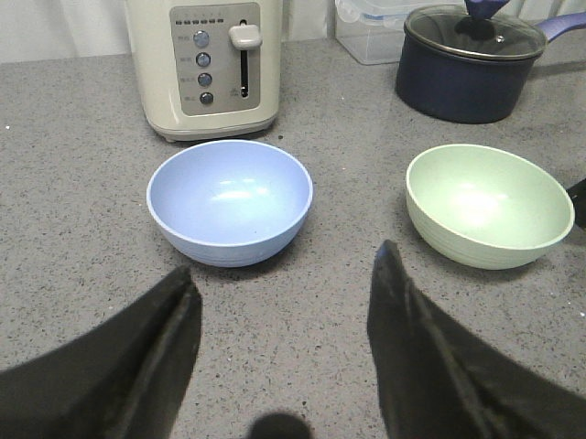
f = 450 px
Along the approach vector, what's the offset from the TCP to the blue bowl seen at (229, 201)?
30 centimeters
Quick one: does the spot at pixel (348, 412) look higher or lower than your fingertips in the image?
Lower
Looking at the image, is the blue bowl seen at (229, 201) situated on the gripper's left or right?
Left
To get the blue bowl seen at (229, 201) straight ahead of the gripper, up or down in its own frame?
Down
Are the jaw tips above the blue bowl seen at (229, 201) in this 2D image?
No
